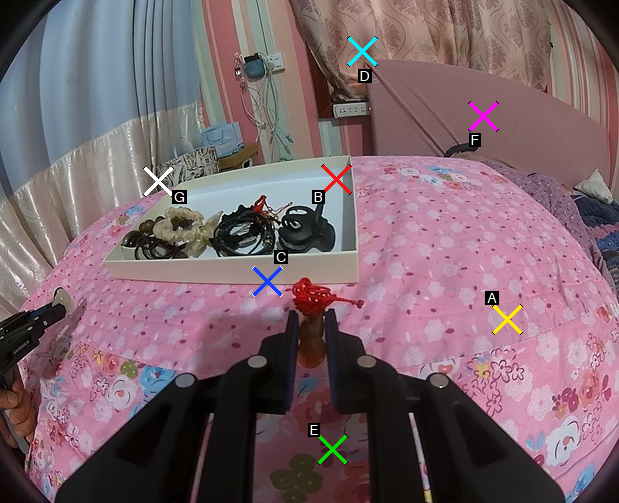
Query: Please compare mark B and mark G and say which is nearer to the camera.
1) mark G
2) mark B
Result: 2
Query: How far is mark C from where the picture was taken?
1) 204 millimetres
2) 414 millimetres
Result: 1
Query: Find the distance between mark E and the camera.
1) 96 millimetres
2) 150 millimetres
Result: 1
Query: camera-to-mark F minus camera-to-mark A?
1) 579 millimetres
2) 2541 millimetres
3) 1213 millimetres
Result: 1
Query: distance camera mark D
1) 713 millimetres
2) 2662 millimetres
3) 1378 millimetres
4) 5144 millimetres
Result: 1
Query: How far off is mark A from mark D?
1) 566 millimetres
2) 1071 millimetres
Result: 2
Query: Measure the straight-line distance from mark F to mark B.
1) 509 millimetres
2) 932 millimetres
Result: 2
